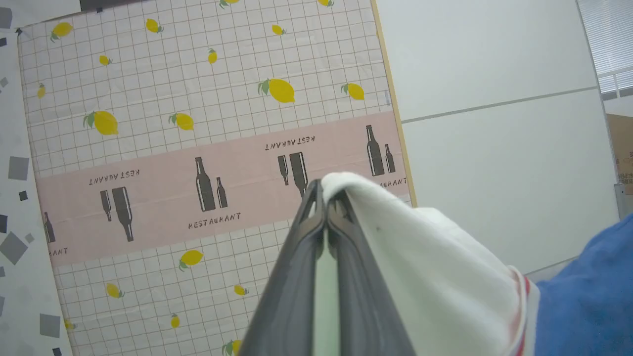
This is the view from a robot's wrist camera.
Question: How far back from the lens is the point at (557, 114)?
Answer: approx. 1.122m

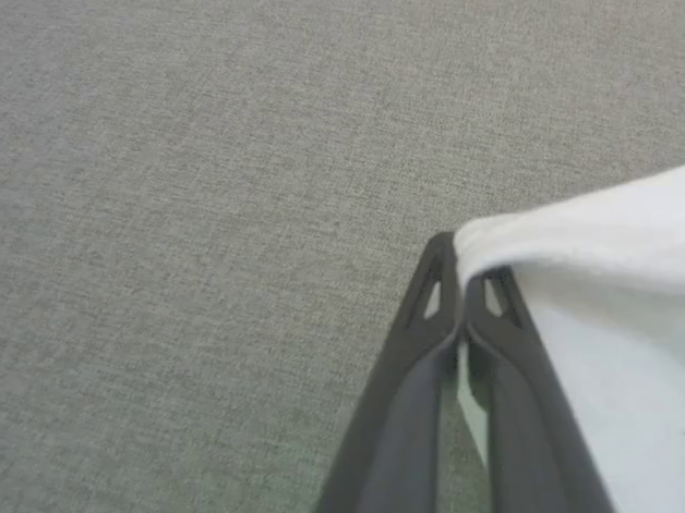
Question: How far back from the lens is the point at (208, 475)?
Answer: approx. 0.139m

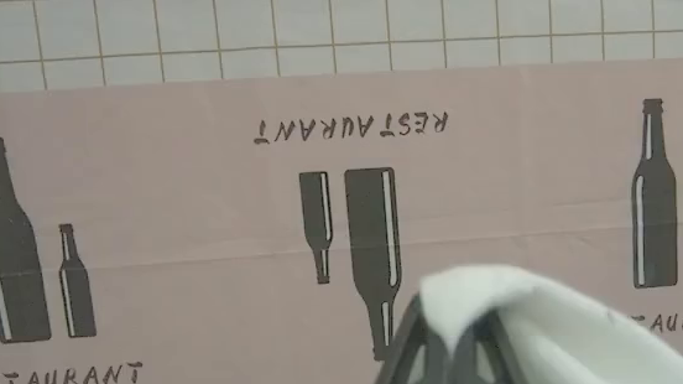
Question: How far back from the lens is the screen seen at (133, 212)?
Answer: approx. 0.570m

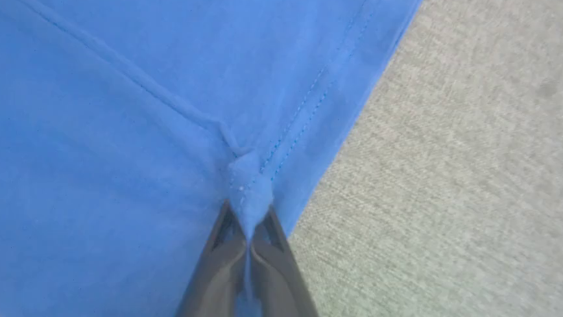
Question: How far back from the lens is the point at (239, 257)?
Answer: approx. 0.076m

